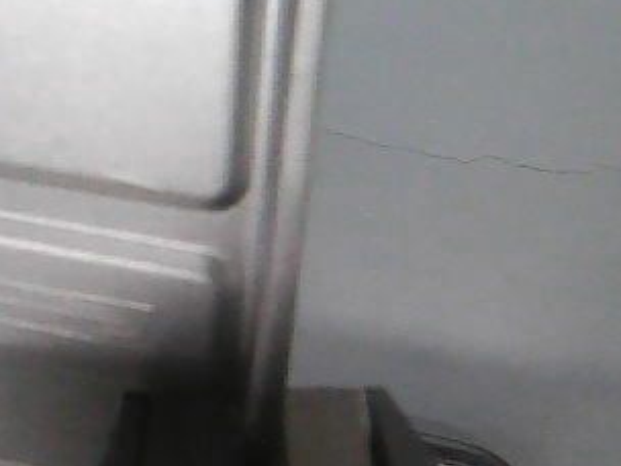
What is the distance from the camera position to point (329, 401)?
0.107m

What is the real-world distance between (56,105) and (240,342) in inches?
1.33

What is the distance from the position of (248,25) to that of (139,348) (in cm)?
4.0

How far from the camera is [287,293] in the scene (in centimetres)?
11.4

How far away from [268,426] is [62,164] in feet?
0.123

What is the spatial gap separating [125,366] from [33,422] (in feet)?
0.052

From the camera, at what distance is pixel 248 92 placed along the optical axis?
0.109 metres

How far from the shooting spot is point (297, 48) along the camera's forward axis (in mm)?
105

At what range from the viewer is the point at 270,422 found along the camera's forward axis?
0.108 m

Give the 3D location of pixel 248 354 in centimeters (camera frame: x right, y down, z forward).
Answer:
(-0.7, 1.4, 11.4)

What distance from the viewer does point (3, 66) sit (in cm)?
11.1

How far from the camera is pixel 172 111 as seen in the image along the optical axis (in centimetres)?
11.0

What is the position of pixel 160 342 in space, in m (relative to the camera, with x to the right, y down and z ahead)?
(-0.017, 0.013, 0.117)

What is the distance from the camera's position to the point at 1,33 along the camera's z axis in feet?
0.359

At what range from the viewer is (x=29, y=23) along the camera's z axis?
0.109 metres

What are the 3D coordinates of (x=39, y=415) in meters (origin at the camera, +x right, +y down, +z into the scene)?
(-0.033, 0.022, 0.122)
